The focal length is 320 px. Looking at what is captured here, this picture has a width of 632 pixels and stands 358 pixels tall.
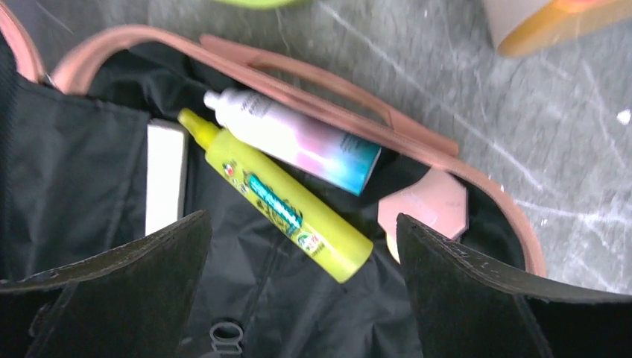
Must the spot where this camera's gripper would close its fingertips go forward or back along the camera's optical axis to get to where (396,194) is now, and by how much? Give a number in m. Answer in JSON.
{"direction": "forward", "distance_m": 0.096}

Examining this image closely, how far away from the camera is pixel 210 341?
0.393 meters

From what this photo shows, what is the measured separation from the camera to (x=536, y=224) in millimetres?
289

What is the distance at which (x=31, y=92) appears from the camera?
0.865 feet

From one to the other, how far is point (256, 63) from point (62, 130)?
182 millimetres

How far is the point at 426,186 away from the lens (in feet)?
0.769

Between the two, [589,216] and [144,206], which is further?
[144,206]

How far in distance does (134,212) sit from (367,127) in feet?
0.962

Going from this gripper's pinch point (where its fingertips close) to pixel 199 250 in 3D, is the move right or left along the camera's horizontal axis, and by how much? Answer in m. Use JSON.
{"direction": "left", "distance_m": 0.043}

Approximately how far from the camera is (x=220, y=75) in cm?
26.9

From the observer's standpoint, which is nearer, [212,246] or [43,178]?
[43,178]

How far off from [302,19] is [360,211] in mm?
193

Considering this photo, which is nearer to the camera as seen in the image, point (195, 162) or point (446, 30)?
point (446, 30)

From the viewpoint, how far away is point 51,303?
60mm

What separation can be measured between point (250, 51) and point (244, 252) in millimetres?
212

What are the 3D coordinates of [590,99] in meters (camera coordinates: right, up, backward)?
(0.228, 0.067, -0.263)

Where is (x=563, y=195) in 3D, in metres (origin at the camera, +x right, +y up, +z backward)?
(0.218, -0.013, -0.279)

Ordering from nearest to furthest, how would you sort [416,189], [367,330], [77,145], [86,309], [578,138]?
[86,309] < [416,189] < [578,138] < [77,145] < [367,330]

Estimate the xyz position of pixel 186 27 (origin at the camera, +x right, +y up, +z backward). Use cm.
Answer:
(-13.9, 16.7, -34.6)

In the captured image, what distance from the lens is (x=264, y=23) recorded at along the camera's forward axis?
0.323 meters

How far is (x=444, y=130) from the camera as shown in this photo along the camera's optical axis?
29.6cm

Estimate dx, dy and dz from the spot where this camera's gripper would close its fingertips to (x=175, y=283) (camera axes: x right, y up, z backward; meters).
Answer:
(-0.043, -0.019, 0.036)

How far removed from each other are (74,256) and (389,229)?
0.341 meters

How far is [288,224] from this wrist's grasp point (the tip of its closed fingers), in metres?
0.132

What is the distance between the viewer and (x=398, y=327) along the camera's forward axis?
325 millimetres

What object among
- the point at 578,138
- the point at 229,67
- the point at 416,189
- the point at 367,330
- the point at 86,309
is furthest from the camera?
the point at 367,330
